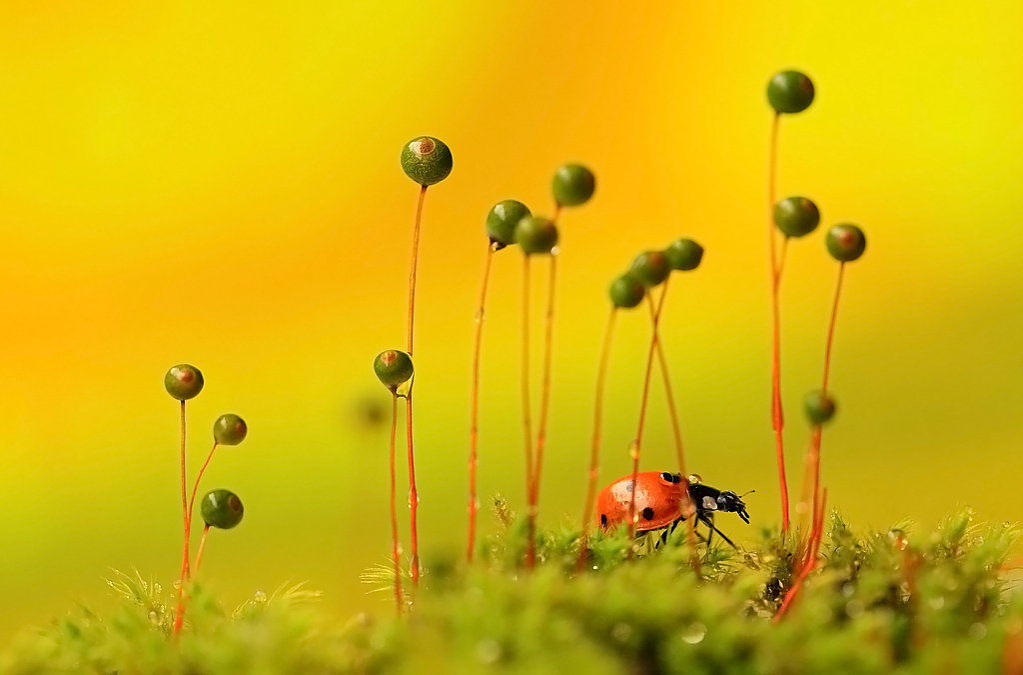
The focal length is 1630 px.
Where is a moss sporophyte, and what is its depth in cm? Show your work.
Position in the image: (223, 499)
Opposite edges: (176, 634), (201, 372)
Size in pixels = √((201 - 176)² + (634 - 372)²) = 263 px
True size ≈ 1.5 cm
Distance from the camera = focal length × true size / size in pixels = 1630 × 1.5 / 263 = 9.3 cm
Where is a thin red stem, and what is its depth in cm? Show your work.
Position in the image: (776, 313)
Opposite edges: (776, 114), (782, 532)
Size in pixels = √((782 - 776)² + (532 - 114)²) = 418 px
True size ≈ 2.4 cm
Distance from the camera = focal length × true size / size in pixels = 1630 × 2.4 / 418 = 9.4 cm
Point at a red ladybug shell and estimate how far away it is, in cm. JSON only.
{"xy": [647, 501], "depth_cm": 9.9}
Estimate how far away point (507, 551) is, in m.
0.10
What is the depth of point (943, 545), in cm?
9.6
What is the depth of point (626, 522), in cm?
9.9
